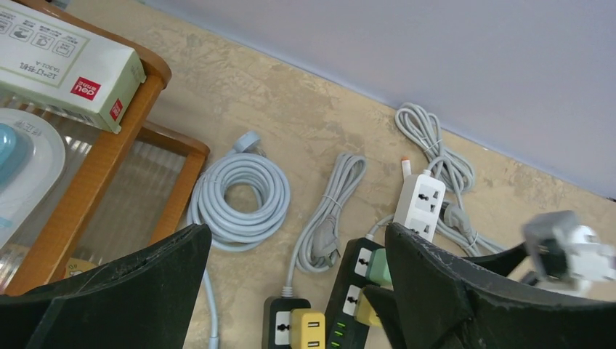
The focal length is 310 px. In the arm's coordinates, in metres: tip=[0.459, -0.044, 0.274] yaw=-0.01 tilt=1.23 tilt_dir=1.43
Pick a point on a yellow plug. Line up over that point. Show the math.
Yellow plug: pixel (306, 318)
Spot straight below the gripper: (230, 271)
Offset right in the picture ~ 0.070 m
Offset up in the picture ~ -0.048 m
Picture right, in the arm's axes = (cos(yaw), sin(yaw)) = (cos(-0.01), sin(-0.01)) = (1.000, -0.010)
Picture up, in the arm's axes = (-sin(yaw), cos(yaw)) = (0.010, 1.000)
Move = offset right * picture right + offset up * picture up = 0.070 * (1.000, -0.010) + (-0.048) * (0.010, 1.000) = (0.070, -0.049) m
Goal = tip + move = (0.459, -0.044) + (0.070, -0.049) = (0.529, -0.093) m
Length of the move = sqrt(0.070**2 + (-0.049)**2) = 0.085 m
Already lined up (within 0.02 m)? 0.085 >= 0.02, so no
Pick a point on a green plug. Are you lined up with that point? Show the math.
Green plug: pixel (379, 276)
Spot straight below the gripper: (230, 271)
Offset right in the picture ~ 0.168 m
Offset up in the picture ~ -0.004 m
Picture right, in the arm's axes = (cos(yaw), sin(yaw)) = (cos(-0.01), sin(-0.01)) = (1.000, -0.010)
Picture up, in the arm's axes = (-sin(yaw), cos(yaw)) = (0.010, 1.000)
Move = offset right * picture right + offset up * picture up = 0.168 * (1.000, -0.010) + (-0.004) * (0.010, 1.000) = (0.168, -0.006) m
Goal = tip + move = (0.459, -0.044) + (0.168, -0.006) = (0.627, -0.050) m
Length of the move = sqrt(0.168**2 + (-0.006)**2) = 0.168 m
Lined up (within 0.02 m)? 0.168 >= 0.02, so no
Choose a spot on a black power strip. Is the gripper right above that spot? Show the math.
Black power strip: pixel (345, 331)
Spot straight below the gripper: (230, 271)
Offset right in the picture ~ 0.136 m
Offset up in the picture ~ -0.066 m
Picture right, in the arm's axes = (cos(yaw), sin(yaw)) = (cos(-0.01), sin(-0.01)) = (1.000, -0.010)
Picture up, in the arm's axes = (-sin(yaw), cos(yaw)) = (0.010, 1.000)
Move = offset right * picture right + offset up * picture up = 0.136 * (1.000, -0.010) + (-0.066) * (0.010, 1.000) = (0.135, -0.067) m
Goal = tip + move = (0.459, -0.044) + (0.135, -0.067) = (0.594, -0.111) m
Length of the move = sqrt(0.135**2 + (-0.067)**2) = 0.151 m
Lined up (within 0.02 m)? 0.151 >= 0.02, so no
